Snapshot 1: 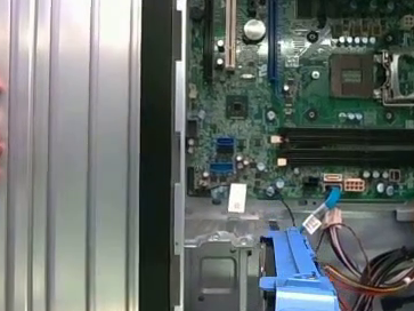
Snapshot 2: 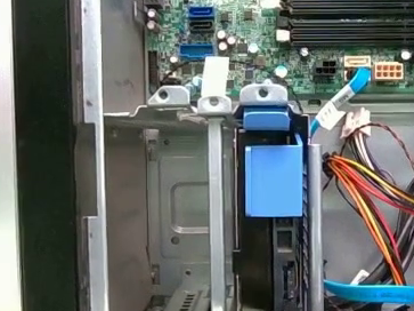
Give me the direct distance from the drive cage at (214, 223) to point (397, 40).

about 19.5 cm

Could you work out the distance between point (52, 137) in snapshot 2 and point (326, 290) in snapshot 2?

about 14.4 cm

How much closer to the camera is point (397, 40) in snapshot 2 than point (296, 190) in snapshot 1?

14.1 cm

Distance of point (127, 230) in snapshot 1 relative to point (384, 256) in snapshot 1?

about 24.9 cm

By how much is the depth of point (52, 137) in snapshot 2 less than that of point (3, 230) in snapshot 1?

31.9 cm

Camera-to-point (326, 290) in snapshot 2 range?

about 21.6 cm

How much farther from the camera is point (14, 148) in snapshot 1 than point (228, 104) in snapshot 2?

31.2 cm

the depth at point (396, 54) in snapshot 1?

about 41.0 cm

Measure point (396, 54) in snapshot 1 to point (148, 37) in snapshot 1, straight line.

about 25.1 cm

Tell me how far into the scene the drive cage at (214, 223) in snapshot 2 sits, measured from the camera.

about 17.0 cm

